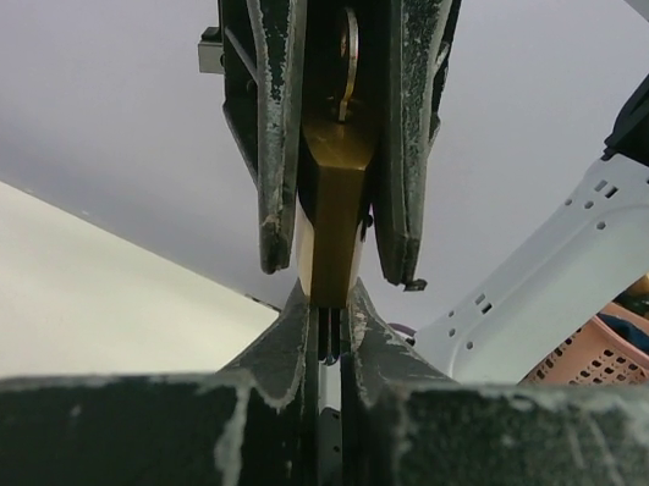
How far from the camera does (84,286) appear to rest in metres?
0.46

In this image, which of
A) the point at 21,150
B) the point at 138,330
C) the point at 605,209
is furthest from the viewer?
the point at 21,150

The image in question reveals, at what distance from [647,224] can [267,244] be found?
265 millimetres

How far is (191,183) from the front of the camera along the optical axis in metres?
0.61

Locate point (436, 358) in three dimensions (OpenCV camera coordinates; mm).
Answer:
(77, 79, 329)

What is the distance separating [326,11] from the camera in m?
0.11

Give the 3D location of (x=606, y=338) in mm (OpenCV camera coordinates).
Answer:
(385, 131, 640)

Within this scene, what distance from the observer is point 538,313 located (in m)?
0.29

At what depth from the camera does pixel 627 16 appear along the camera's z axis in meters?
0.51

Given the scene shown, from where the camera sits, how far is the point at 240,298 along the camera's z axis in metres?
0.58

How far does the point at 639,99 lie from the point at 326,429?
1.218 ft

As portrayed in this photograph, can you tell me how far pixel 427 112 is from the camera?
0.288ft

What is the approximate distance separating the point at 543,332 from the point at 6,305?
0.41 m

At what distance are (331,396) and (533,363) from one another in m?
0.26

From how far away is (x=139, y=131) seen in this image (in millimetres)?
579

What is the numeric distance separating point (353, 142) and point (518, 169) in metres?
0.55

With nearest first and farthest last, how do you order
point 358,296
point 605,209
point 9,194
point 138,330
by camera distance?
1. point 358,296
2. point 605,209
3. point 138,330
4. point 9,194

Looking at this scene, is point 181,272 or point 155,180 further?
point 155,180

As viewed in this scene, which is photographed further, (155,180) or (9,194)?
(155,180)

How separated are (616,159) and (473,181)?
307mm

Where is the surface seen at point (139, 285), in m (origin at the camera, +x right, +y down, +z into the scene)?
(-0.192, 0.044, 0.502)

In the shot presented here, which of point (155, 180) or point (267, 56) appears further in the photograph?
point (155, 180)

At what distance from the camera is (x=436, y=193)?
60.4cm
